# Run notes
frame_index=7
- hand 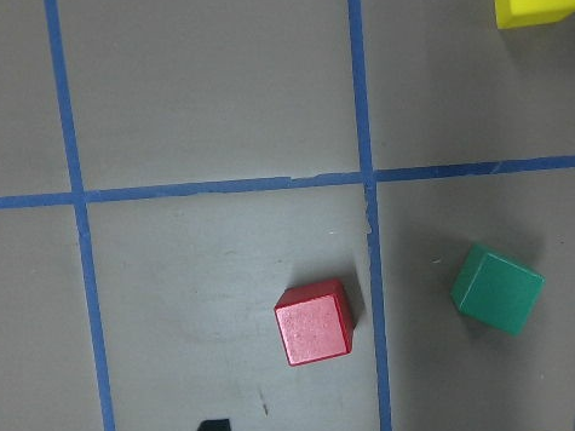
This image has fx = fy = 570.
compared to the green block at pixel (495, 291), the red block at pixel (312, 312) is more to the left in this shot.
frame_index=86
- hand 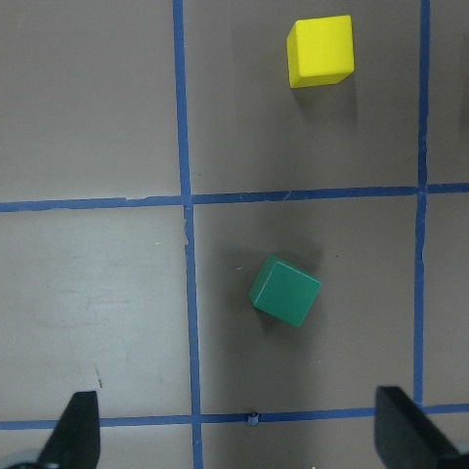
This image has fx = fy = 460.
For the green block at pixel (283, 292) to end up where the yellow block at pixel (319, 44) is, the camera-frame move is 28 millimetres right, 229 millimetres up and 27 millimetres back.
